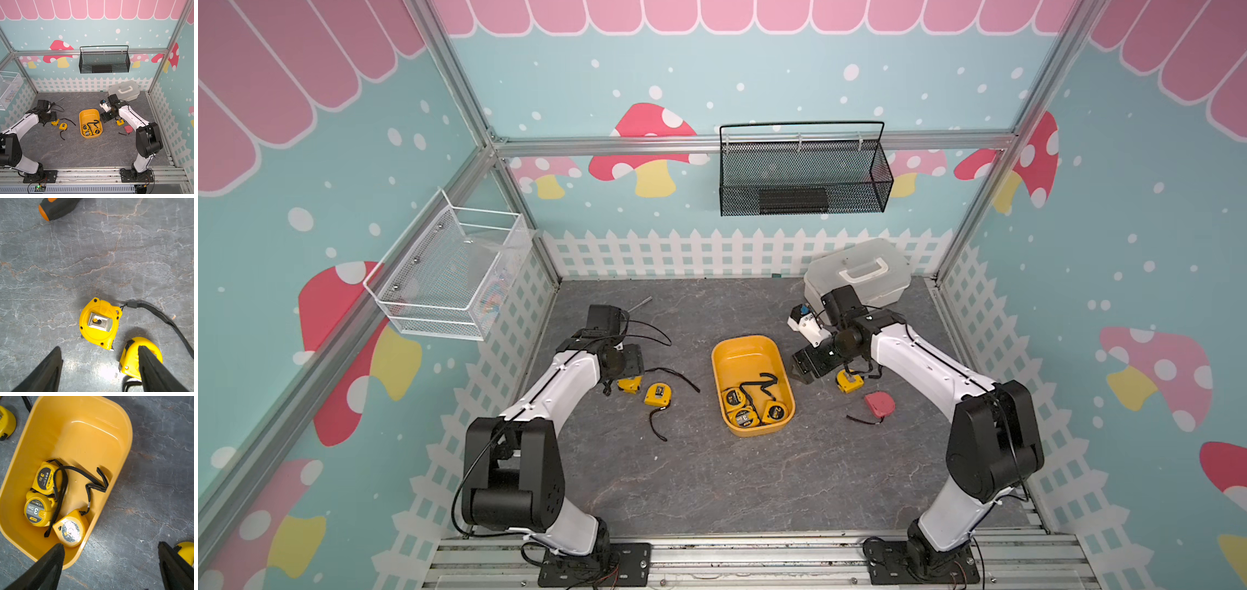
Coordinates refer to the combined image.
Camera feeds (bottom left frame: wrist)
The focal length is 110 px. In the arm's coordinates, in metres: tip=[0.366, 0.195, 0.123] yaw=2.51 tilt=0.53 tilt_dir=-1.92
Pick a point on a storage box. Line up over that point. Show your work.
Storage box: at (74, 438)
Spot straight below the gripper: (120, 521)
Error right in the picture ≈ -0.095 m
Error up in the picture ≈ 0.156 m
Picture right, in the arm's axes = (cos(yaw), sin(yaw)) = (cos(2.51), sin(2.51)) = (-0.807, 0.590)
Picture up, in the arm's axes = (-sin(yaw), cos(yaw)) = (-0.590, -0.807)
Move = error right × picture right + error up × picture up = -0.095 × (-0.807, 0.590) + 0.156 × (-0.590, -0.807) = (-0.015, -0.182) m
Target = tip + move = (0.366, 0.195) + (-0.015, -0.182) = (0.351, 0.013) m
Length of the move = √((-0.015)² + (-0.182)²) = 0.183 m
Lined up before moving (within 0.02 m)? 0.183 ≥ 0.02, so no
